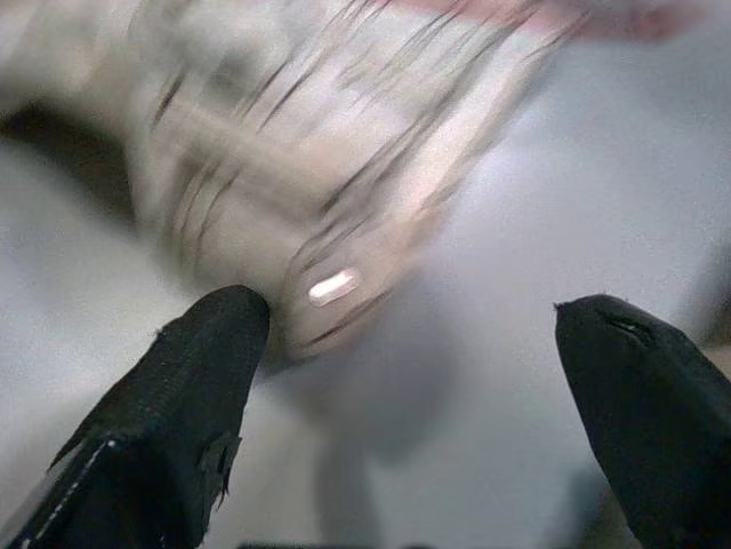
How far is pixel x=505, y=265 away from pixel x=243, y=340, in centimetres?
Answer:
12.4 cm
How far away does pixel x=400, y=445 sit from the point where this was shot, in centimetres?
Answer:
14.5 cm
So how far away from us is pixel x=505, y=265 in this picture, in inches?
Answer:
7.2 in
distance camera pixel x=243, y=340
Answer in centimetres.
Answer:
8.6 cm
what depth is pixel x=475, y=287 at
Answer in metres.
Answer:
0.174 m
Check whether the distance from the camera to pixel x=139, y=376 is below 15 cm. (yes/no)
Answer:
yes
